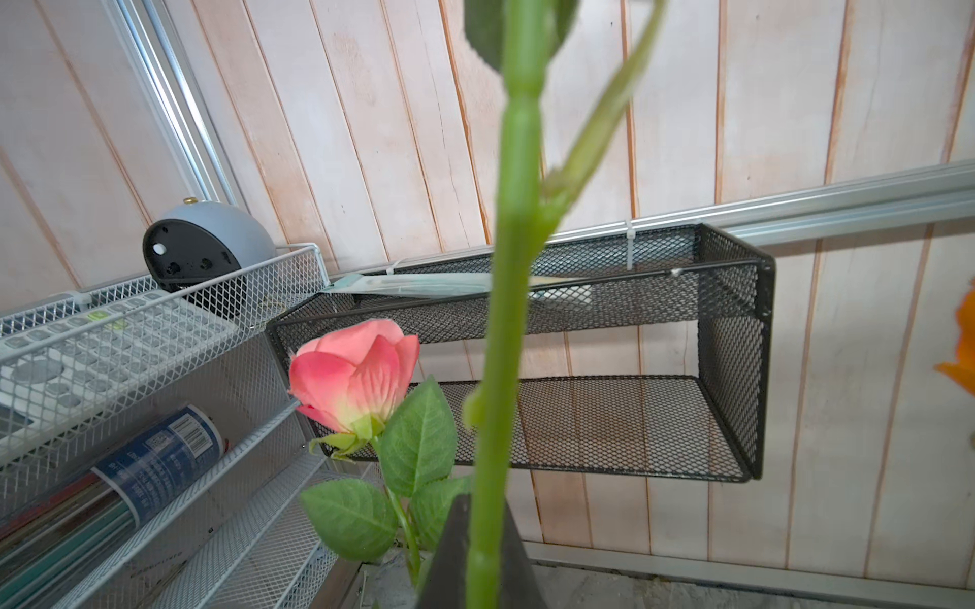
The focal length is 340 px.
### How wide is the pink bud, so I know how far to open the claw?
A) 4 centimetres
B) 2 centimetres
A

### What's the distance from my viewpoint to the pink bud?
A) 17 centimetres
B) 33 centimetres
A

